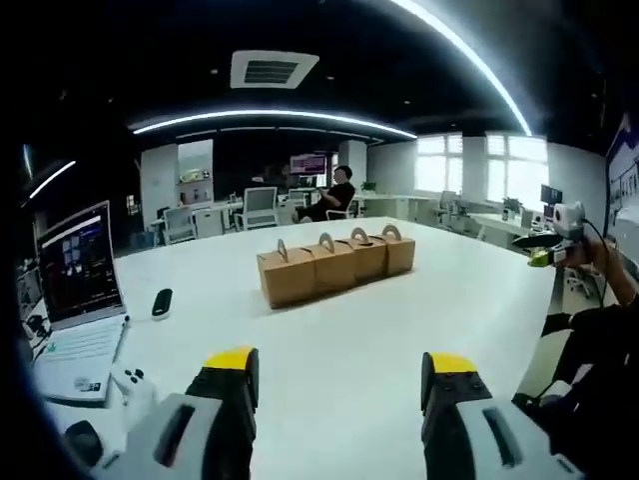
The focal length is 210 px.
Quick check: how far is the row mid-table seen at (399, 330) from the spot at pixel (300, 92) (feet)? about 11.9 feet
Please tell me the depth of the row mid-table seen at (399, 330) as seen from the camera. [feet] about 1.0 feet
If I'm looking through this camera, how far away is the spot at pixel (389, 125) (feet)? about 13.5 feet
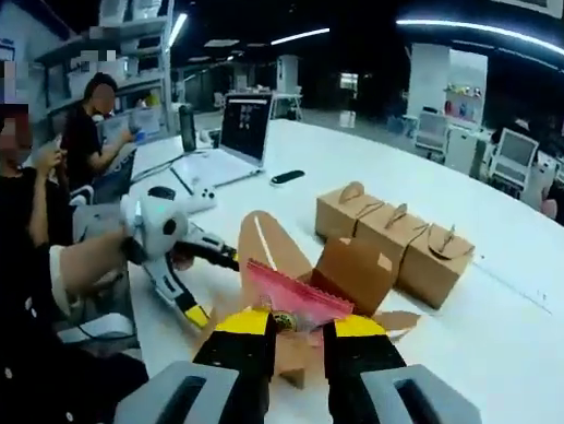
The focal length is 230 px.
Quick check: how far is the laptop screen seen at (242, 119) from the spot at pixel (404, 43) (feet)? about 15.9 feet
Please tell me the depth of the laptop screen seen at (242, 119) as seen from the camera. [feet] about 2.6 feet
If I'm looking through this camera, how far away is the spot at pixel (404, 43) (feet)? about 10.9 feet
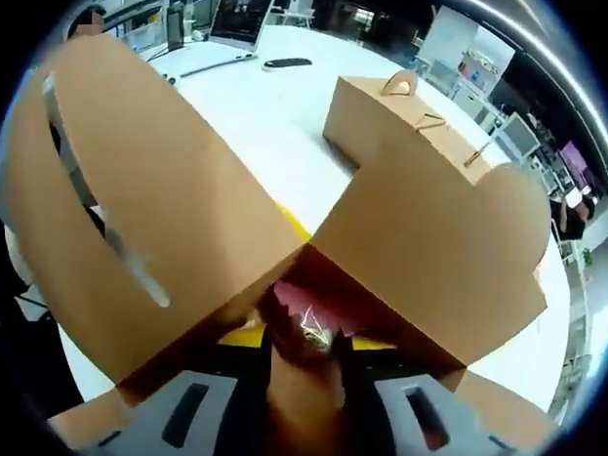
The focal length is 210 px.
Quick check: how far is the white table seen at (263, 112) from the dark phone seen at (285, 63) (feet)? about 0.7 feet
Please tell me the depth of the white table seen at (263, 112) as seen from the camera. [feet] about 0.8 feet
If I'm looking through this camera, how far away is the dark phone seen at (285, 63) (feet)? about 1.1 feet
